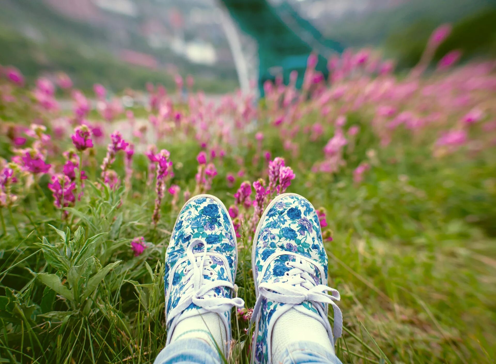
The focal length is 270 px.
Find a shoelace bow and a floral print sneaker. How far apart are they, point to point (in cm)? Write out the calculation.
Shoelace bow: pixel (301, 294), depth ≈ 34.1 cm
Floral print sneaker: pixel (201, 263), depth ≈ 37.1 cm
Offset in the image plane ≈ 13.8 cm
Depth offset = 37.1 - 34.1 = 3.0 cm
Distance = sqrt(offset in the image plane^2 + depth offset^2) = sqrt(13.8^2 + 3.0^2) = 14.1 cm
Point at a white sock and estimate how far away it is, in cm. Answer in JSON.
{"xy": [202, 330], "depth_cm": 30.2}
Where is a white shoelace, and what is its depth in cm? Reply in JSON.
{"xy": [202, 288], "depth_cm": 34.0}
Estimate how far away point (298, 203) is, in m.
0.426
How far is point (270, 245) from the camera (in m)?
0.402
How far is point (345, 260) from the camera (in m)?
0.487
